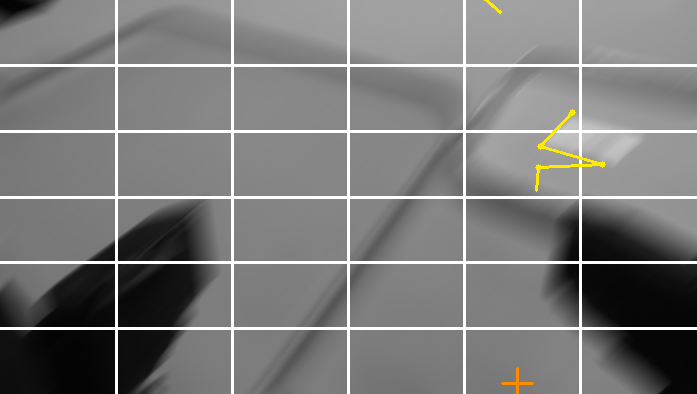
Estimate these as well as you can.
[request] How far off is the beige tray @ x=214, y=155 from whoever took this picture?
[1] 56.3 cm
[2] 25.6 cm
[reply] 2
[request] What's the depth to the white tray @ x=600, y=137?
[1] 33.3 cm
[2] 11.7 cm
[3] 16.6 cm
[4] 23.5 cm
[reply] 4
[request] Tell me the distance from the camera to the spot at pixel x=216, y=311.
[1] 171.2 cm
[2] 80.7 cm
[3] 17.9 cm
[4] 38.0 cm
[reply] 3
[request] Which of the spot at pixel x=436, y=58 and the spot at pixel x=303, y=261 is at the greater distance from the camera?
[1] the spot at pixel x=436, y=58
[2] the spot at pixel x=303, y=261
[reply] 1
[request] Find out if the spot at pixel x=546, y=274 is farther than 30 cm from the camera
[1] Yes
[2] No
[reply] 2
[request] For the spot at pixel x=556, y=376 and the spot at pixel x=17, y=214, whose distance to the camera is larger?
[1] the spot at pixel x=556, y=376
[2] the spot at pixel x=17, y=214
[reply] 2
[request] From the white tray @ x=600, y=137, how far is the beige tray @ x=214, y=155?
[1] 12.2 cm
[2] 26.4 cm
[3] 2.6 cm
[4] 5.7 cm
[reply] 2
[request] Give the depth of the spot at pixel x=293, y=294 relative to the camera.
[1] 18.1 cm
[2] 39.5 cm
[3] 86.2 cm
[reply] 1
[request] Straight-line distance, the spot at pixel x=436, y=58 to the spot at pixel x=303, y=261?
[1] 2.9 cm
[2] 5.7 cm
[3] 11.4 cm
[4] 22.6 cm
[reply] 4
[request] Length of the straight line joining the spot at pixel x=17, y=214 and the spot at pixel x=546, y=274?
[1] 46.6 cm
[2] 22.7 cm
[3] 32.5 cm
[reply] 3
